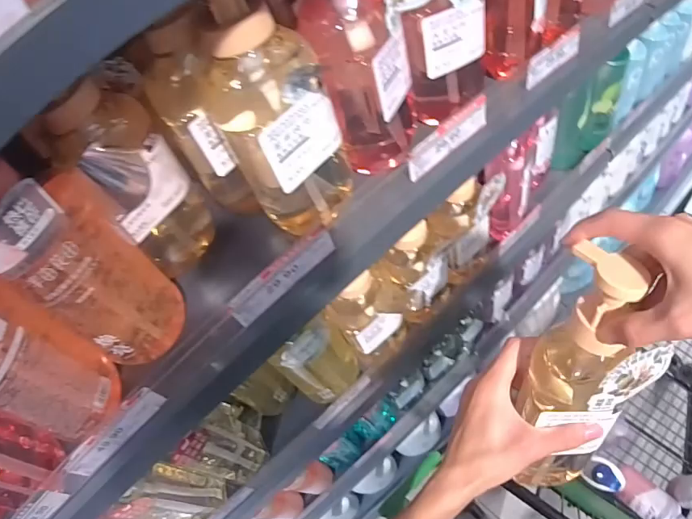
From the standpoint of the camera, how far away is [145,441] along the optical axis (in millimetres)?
388

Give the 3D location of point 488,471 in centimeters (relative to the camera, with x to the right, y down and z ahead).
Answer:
(10.3, 15.7, 33.2)

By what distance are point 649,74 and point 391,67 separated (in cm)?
67.1

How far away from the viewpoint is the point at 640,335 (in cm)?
24.7

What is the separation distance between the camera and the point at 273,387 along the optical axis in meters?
0.651

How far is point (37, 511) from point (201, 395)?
0.642ft

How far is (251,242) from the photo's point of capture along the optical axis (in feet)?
1.545

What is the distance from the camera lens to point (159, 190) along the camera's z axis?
0.372 metres

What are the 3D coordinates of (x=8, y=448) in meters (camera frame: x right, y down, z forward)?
(-0.348, 0.181, 0.388)

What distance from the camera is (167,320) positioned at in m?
0.406

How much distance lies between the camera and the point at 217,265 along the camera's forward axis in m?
0.464

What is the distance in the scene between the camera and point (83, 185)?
302 mm

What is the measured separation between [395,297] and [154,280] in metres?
0.309

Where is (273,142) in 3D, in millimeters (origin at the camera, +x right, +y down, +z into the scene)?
(-51, -80, 332)

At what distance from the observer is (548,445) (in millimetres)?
324
